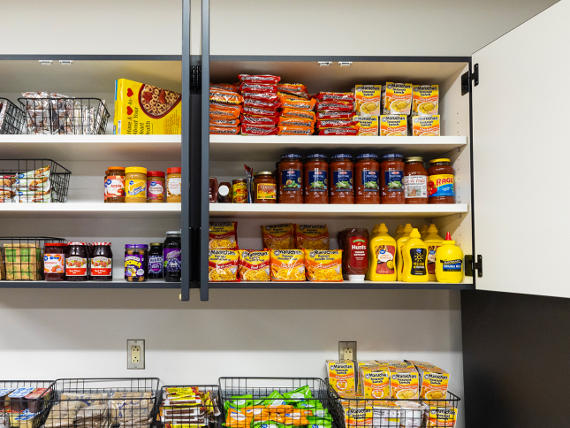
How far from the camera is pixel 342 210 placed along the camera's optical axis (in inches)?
72.6

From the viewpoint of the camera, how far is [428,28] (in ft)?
7.82

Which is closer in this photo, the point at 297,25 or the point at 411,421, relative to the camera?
the point at 411,421

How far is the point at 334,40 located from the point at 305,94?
479 mm

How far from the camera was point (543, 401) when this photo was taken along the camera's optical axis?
5.92ft

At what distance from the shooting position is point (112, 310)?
6.81ft

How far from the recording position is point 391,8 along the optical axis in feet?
7.76

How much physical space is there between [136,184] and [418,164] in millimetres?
1049

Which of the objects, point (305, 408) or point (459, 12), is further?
point (459, 12)

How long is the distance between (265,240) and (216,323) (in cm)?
43

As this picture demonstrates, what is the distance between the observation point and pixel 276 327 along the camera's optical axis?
2.19 metres

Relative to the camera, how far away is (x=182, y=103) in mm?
1603

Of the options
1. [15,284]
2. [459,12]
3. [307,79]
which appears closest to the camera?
[15,284]

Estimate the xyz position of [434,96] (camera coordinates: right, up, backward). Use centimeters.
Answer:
(55, 45, -206)

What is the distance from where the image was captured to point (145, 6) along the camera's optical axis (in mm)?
2179

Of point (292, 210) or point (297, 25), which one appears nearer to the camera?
point (292, 210)

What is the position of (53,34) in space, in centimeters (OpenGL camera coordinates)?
(-102, 80, -209)

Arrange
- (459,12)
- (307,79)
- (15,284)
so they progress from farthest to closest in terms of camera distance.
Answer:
(459,12) > (307,79) > (15,284)

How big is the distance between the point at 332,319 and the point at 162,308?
0.73m

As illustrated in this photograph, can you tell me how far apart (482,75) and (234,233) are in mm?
1048

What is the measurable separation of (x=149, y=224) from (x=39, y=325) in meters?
0.65

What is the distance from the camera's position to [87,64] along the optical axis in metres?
1.76

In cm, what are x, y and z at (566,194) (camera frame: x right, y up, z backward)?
(77, 6, -157)
